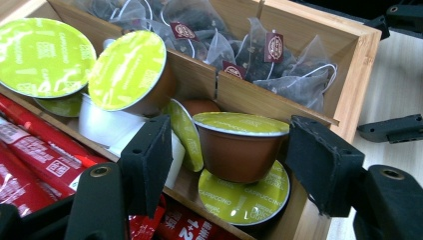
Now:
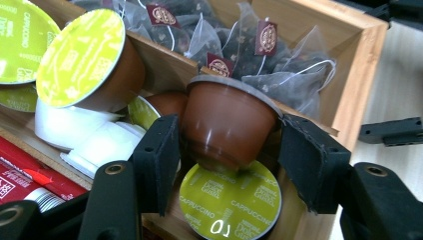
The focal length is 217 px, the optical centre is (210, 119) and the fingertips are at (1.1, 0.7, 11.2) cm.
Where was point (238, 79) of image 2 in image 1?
[251, 83]
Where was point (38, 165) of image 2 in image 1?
[86, 152]
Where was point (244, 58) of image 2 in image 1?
[255, 65]
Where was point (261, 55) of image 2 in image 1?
[270, 62]
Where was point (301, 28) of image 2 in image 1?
[304, 38]
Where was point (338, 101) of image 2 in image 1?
[339, 97]
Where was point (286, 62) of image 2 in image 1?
[292, 68]
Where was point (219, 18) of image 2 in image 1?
[231, 32]
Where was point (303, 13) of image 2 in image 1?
[305, 25]
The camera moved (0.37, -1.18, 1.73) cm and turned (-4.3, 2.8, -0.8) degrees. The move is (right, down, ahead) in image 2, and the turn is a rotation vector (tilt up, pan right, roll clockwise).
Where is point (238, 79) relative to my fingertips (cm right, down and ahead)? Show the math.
Match in image 1: (251, 83)
Lens distortion: small
Without the rotation = (251, 83) rotated by (4.3, -2.8, 0.8) degrees = (241, 67)
Shift in y = 67 - 79 = -12 px
Pixels from centre = 67 - 119 = -52 px
Depth = (focal length * move down - pixels from centre * move ahead) / shift = (217 * (-1.18) - (-52) * 1.73) / (-12) = (-256.06 - (-89.96)) / (-12) = -166.1 / (-12) = 13.8 cm
Right of the camera = (x - centre x) * depth / focal length = (238 - 210) * 13.8 / 217 = 1.8 cm
Down from the camera = (y - centre y) * depth / focal length = (79 - 119) * 13.8 / 217 = -2.5 cm
From the fingertips = (right, down, depth) - fingertips = (1.8, -2.5, 13.8) - (1.1, 0.7, 11.2) = (0.7, -3.2, 2.6) cm
Between the fingers? no
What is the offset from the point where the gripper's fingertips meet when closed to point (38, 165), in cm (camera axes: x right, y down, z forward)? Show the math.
Match in image 1: (86, 152)
Lens distortion: small
Without the rotation = (86, 152) rotated by (4.3, -2.8, 0.8) degrees = (72, 134)
Shift in x = 72 - 38 = 34 px
Pixels from centre = 72 - 210 = -138 px
Depth = (focal length * move right - pixels from centre * move ahead) / shift = (217 * 0.37 - (-138) * 1.73) / 34 = (80.29 - (-238.74)) / 34 = 319.03 / 34 = 9.4 cm
Right of the camera = (x - centre x) * depth / focal length = (38 - 210) * 9.4 / 217 = -7.5 cm
Down from the camera = (y - centre y) * depth / focal length = (165 - 119) * 9.4 / 217 = 2.0 cm
From the fingertips = (right, down, depth) - fingertips = (-7.5, 2.0, 9.4) - (1.1, 0.7, 11.2) = (-8.6, 1.3, -1.8) cm
Between the fingers? no
